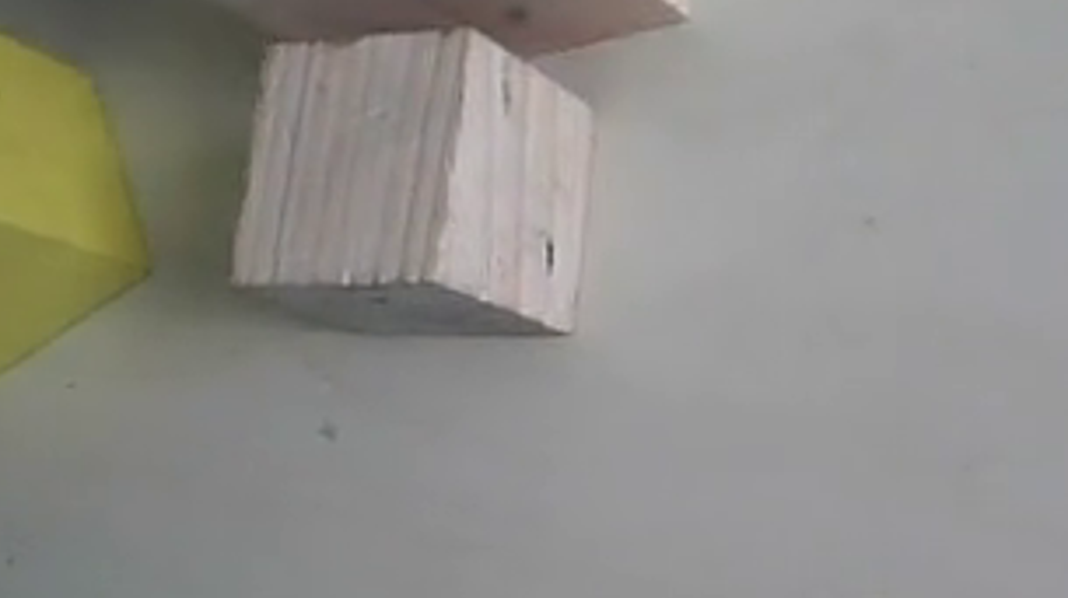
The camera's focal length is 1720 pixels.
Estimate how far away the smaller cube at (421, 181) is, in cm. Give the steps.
Physical span ≈ 6.5 cm
Edges: (252, 177), (588, 186)
Span in pixels = √((588 - 252)² + (186 - 177)²) = 336 px
Depth = focal length · physical span / span in pixels = 1720 · 6.5 / 336 = 33.3 cm
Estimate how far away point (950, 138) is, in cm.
33.1
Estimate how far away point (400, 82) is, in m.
0.323
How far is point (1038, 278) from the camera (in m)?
0.317
